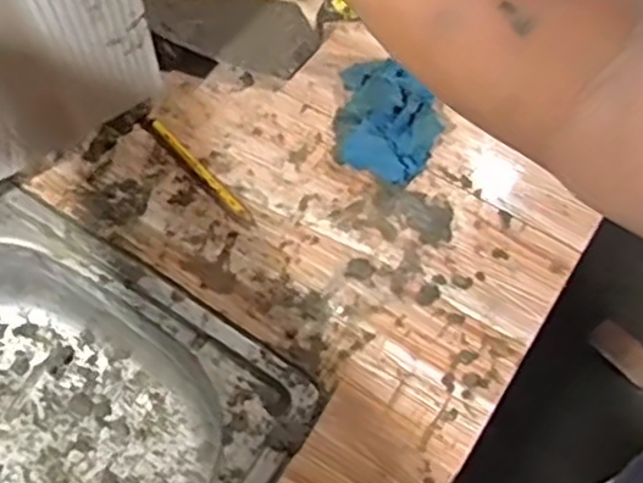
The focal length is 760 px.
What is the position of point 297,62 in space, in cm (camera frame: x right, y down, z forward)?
(-2.5, -17.7, 75.4)

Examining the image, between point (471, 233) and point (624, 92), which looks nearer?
point (624, 92)

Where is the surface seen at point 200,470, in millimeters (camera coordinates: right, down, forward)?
(-111, 211, 689)

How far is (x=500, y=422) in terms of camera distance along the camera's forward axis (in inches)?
63.14

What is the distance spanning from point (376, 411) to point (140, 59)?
0.336 metres

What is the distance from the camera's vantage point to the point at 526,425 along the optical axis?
1619mm

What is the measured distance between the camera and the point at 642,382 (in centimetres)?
162.3

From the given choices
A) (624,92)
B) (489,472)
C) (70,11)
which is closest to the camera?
(624,92)

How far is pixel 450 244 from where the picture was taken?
0.676 meters

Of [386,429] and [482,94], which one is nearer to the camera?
[482,94]

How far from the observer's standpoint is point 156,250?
0.657 metres

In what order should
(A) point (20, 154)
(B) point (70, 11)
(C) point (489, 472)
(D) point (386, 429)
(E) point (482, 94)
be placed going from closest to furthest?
(E) point (482, 94), (B) point (70, 11), (D) point (386, 429), (A) point (20, 154), (C) point (489, 472)

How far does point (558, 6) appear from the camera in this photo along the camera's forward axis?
0.369 meters

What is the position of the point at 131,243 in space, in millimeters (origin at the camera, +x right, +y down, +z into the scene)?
(-168, 2, 658)

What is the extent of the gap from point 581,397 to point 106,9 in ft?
4.600

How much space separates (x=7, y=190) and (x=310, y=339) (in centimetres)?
31.1

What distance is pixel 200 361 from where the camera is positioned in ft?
2.042

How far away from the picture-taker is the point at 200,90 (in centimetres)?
73.9

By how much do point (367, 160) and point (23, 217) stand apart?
31.3cm

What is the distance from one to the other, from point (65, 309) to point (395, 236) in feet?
1.108

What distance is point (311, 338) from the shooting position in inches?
24.62

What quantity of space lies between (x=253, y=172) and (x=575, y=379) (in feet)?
3.827

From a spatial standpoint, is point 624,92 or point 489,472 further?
point 489,472
